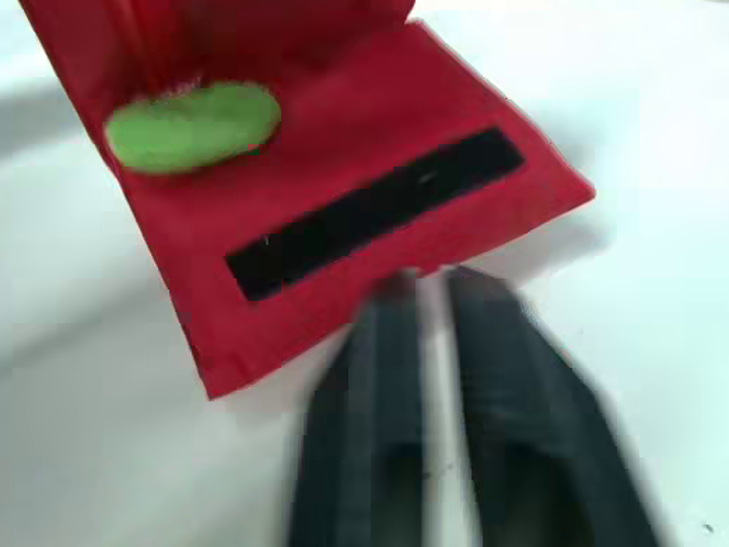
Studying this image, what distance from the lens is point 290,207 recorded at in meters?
0.200

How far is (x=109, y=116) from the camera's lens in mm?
229

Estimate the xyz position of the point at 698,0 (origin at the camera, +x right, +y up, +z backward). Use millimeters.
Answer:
(297, 242, -467)

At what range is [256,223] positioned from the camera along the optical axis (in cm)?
19.8

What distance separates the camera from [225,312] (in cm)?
18.1

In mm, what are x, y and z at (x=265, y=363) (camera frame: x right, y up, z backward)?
(-30, -27, -166)

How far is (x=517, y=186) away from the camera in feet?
0.671

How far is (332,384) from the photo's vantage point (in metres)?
0.071

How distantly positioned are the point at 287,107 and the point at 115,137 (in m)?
0.070

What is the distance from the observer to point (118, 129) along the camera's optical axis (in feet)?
0.700

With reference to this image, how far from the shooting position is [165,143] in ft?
0.690

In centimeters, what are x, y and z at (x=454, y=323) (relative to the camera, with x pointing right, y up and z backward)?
(1.3, -0.7, -8.0)

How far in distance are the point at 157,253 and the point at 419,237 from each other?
0.096 m

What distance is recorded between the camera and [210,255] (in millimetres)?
193
